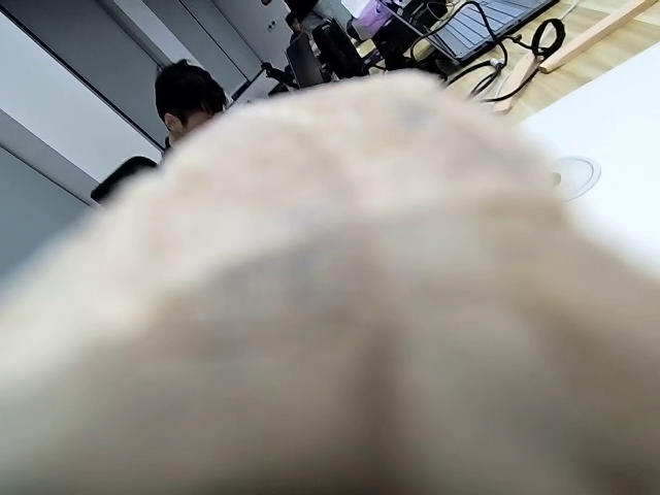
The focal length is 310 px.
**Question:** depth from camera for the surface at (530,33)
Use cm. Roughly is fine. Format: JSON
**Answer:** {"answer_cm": 49}

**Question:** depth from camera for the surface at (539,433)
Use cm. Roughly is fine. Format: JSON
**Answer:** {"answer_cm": 5}

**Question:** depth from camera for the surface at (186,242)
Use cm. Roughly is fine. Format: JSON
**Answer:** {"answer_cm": 8}

